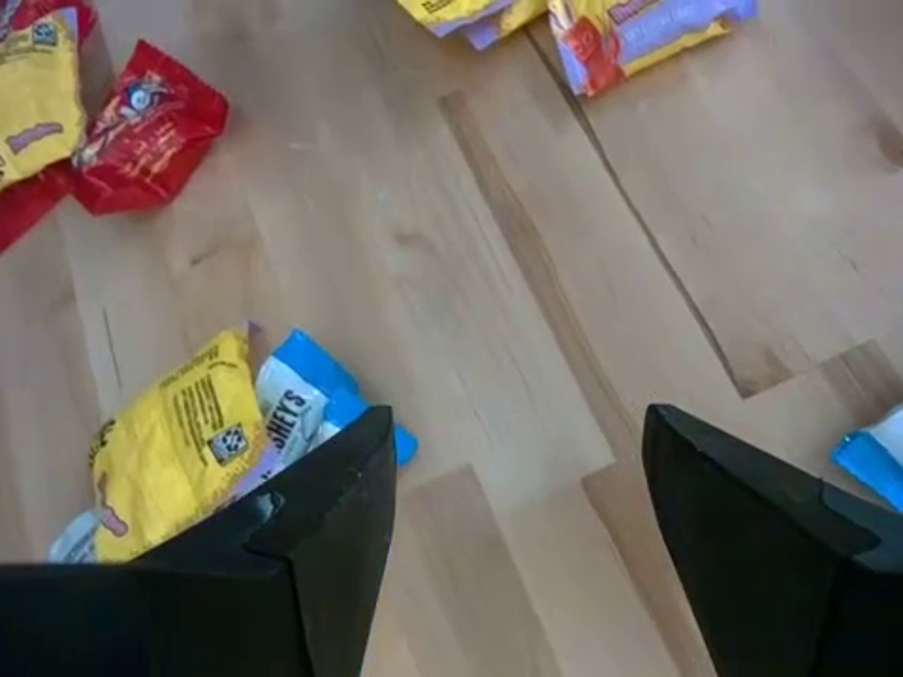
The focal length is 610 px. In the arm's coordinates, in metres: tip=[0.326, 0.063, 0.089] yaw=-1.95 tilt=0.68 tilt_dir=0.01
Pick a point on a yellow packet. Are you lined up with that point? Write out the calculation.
Yellow packet: at (181, 442)
Spot straight below the gripper: (599, 466)
Gap right in the image ≈ -0.129 m
Gap up in the image ≈ 0.008 m
Image right, in the arm's axes = (cos(yaw), sin(yaw)) = (cos(-1.95), sin(-1.95)) = (-0.370, -0.929)
Image up, in the arm's axes = (-sin(yaw), cos(yaw)) = (0.929, -0.370)
Move = gap right × image right + gap up × image up = -0.129 × (-0.370, -0.929) + 0.008 × (0.929, -0.370) = (0.055, 0.117) m
New position = tip + move = (0.326, 0.063) + (0.055, 0.117) = (0.381, 0.180) m
Distance to move = √(0.055² + 0.117²) = 0.129 m
Lined up (within 0.02 m)? 0.129 ≥ 0.02, so no
